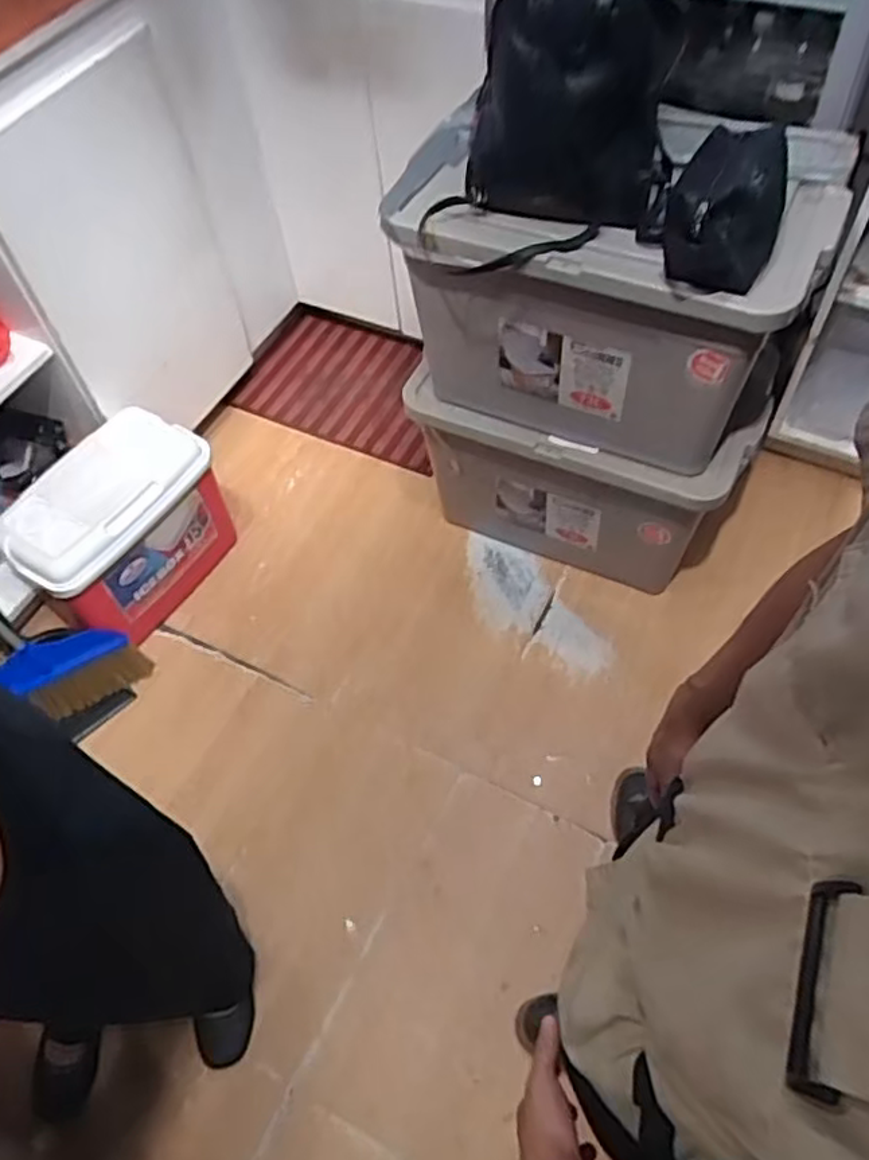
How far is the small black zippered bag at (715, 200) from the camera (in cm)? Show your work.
Opposite edges: (721, 124), (721, 292)
Actual size ≈ 21.7 cm
Size in pixels = 292 - 124 = 168 px
Focal length ≈ 810 px
Distance = focal length × actual size / size in pixels = 810 × 21.7 / 168 = 104.6 cm
